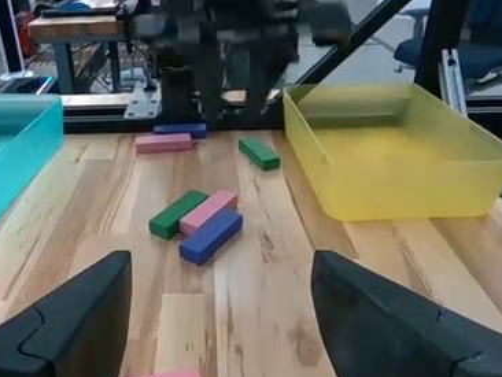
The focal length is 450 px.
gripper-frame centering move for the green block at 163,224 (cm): 3.4 left, then 12.1 down
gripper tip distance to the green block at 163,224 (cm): 33.1
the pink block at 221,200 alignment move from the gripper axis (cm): 2.5 right, then 10.8 down
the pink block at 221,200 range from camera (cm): 46.4
